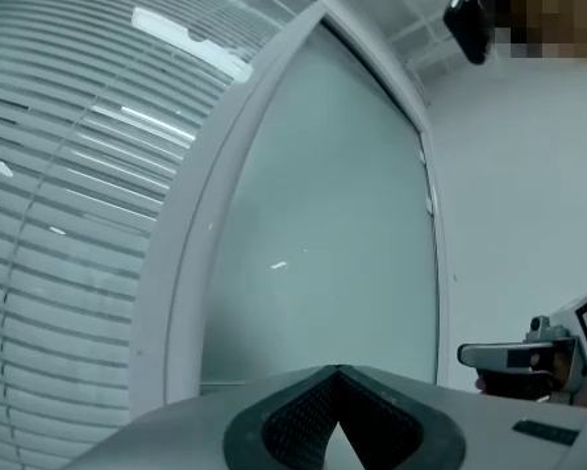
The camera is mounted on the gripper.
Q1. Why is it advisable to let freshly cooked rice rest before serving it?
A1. Resting allows the moisture to distribute evenly, which improves the texture of the rice.

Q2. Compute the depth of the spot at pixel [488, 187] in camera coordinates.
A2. 84.1 cm

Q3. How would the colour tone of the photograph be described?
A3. Cool, with a bluish-green tint.

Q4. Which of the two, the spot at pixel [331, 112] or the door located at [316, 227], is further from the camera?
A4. the spot at pixel [331, 112]

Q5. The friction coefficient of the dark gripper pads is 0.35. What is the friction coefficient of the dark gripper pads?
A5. 0.35

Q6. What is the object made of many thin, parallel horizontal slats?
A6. A window blind.

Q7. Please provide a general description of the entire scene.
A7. The photograph shows an indoor space viewed from a low, tilted angle, with slatted blinds on the left and a tall, pale panel in a white frame at the centre. A plain white wall stands to the right, with a dark and grey device in front of it. Dark gripper parts are visible along the bottom edge.

